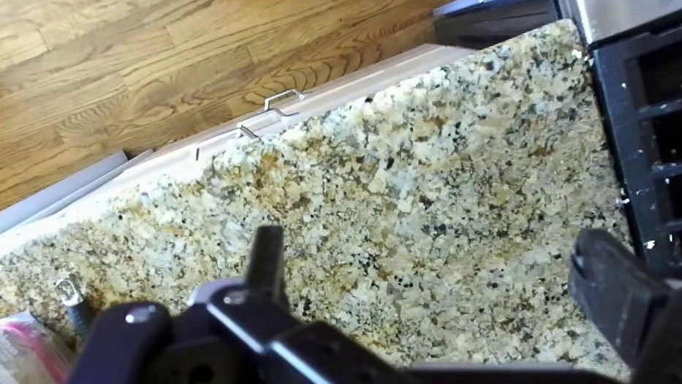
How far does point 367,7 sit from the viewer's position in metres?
1.36

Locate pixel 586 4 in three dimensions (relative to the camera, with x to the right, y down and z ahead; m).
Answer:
(0.218, -0.166, 0.486)

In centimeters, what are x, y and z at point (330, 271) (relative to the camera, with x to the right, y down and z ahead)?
(-1.2, 8.5, 56.8)

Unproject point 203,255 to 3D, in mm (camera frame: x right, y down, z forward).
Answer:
(-146, 68, 564)

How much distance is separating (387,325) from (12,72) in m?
1.28

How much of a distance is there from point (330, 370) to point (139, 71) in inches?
57.06

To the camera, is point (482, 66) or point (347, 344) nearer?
point (347, 344)

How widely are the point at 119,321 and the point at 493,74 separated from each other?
0.47 m

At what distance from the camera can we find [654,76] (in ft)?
1.65

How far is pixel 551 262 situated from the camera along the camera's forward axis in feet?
1.86

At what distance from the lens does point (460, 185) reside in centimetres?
54.2

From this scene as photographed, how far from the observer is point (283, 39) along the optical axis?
137.7cm

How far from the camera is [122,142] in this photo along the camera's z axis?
144.6 centimetres

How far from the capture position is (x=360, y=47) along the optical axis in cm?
138.1

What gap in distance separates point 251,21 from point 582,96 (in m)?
1.02

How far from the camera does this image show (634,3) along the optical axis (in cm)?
47.9

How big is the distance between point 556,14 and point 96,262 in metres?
0.54

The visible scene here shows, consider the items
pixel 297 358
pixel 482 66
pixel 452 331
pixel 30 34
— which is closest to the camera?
pixel 297 358

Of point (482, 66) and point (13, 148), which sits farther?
point (13, 148)

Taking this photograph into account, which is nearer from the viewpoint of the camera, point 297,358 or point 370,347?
point 297,358

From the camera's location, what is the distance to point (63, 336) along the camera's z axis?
1.944 feet

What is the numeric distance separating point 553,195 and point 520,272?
0.291ft

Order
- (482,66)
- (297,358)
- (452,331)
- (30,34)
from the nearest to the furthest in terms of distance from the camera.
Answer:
1. (297,358)
2. (482,66)
3. (452,331)
4. (30,34)
